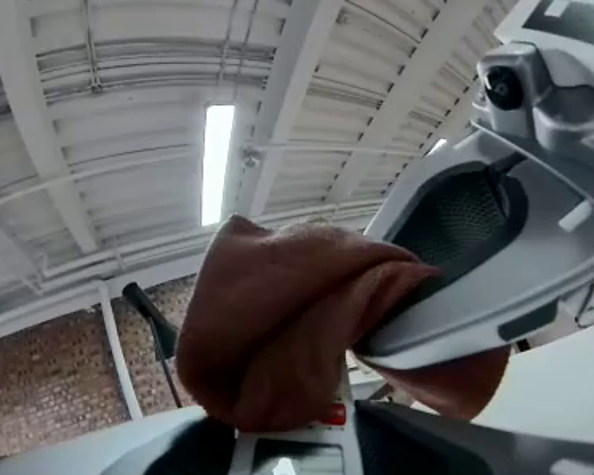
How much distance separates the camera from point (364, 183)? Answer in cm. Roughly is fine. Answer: 429 cm
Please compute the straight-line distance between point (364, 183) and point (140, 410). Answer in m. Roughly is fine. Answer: 4.52 m
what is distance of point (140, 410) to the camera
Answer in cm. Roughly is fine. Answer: 160 cm
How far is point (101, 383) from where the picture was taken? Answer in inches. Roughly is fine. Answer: 67 in
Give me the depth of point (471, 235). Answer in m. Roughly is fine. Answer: 0.12 m
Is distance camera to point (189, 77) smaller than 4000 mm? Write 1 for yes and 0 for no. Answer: 1
